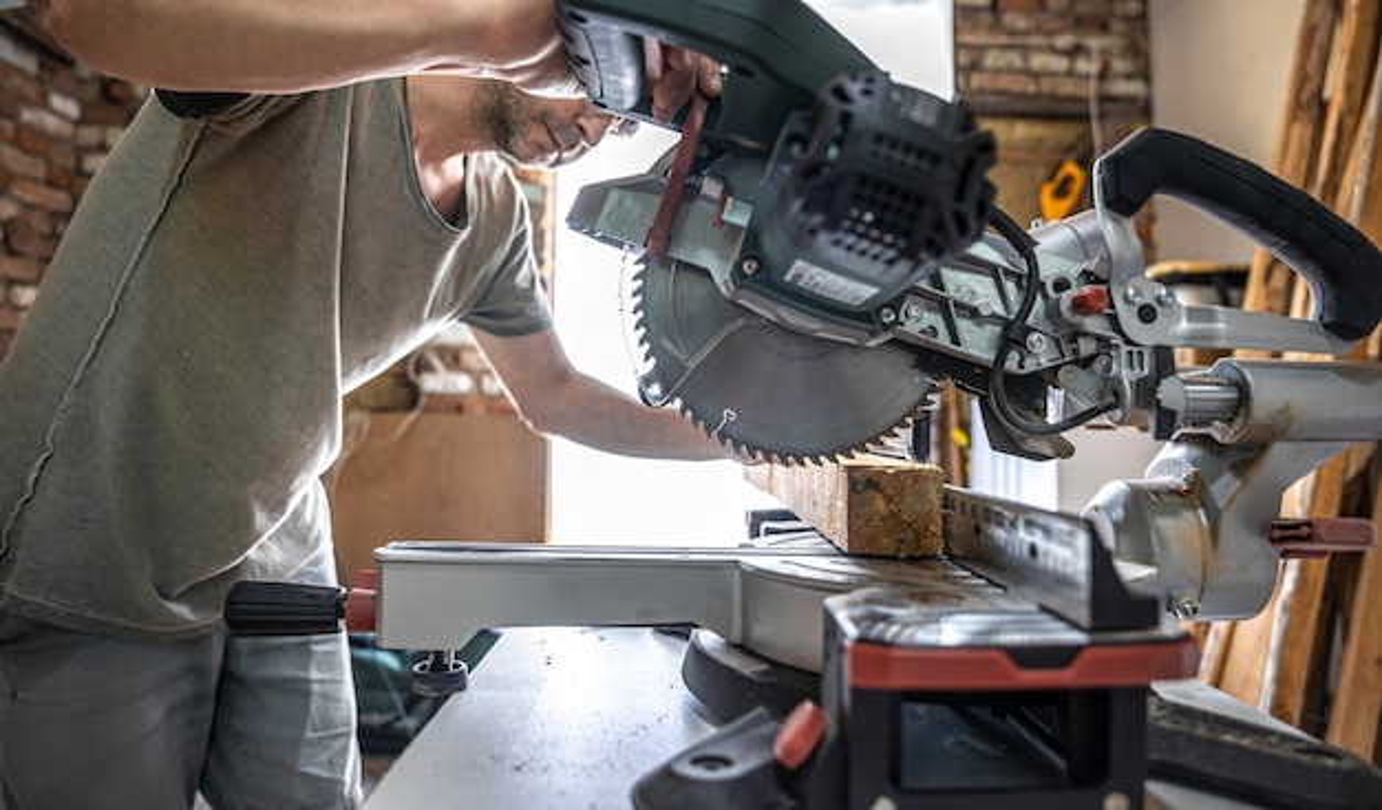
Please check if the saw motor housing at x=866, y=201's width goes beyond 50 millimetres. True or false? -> True.
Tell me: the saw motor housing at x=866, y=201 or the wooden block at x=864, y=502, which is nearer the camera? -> saw motor housing
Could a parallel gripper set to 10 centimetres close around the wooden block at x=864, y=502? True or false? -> True.
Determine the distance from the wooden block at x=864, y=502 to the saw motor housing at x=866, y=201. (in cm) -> 30.1
